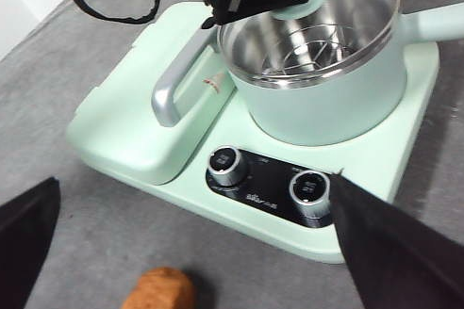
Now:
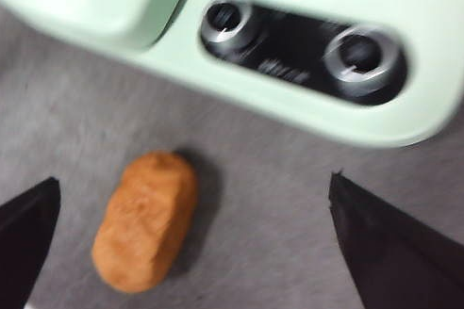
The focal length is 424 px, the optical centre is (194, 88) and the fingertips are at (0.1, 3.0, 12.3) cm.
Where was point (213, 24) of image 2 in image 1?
[214, 167]
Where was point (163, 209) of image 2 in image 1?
[165, 308]
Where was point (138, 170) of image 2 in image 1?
[149, 278]
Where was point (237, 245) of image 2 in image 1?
out of view
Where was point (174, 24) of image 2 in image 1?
[188, 167]
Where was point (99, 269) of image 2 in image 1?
out of view
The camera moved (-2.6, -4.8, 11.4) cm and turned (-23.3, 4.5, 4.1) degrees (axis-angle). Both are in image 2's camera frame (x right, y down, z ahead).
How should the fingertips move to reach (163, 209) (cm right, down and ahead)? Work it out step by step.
Same point in image 1: (165, 308)
Lens distortion: small
Without the rotation = (165, 308) rotated by (23.3, -4.5, -4.1) degrees = (144, 122)
Shift in y = 122 - 209 = -87 px
Pixels from centre = 122 - 88 = 34 px
Depth = (focal length * move down - pixels from centre * move ahead) / shift = (424 * (-4.8) - 34 * 11.4) / (-87) = (-2035.2 - 387.6) / (-87) = -2422.8 / (-87) = 27.8 cm
Right of the camera = (x - centre x) * depth / focal length = (163 - 194) * 27.8 / 424 = -2.0 cm
Down from the camera = (y - centre y) * depth / focal length = (209 - 88) * 27.8 / 424 = 7.9 cm
Offset = (right, down, depth) - fingertips = (-2.0, 7.9, 27.8) - (0.1, 3.0, 12.3) = (-2.1, 4.9, 15.5) cm
If I closed now, would that point be between the fingertips? no
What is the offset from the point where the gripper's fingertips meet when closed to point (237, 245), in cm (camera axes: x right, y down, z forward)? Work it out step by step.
Same point in image 1: out of view, so can't triangulate
Depth ~ 28.9 cm
Right of the camera = (x - centre x) * depth / focal length = (237 - 194) * 28.9 / 424 = 2.9 cm
Down from the camera = (y - centre y) * depth / focal length = (245 - 88) * 28.9 / 424 = 10.7 cm
Offset = (right, down, depth) - fingertips = (2.9, 10.7, 28.9) - (0.1, 3.0, 12.3) = (2.8, 7.7, 16.6) cm
If I closed now, would that point be between the fingertips? no
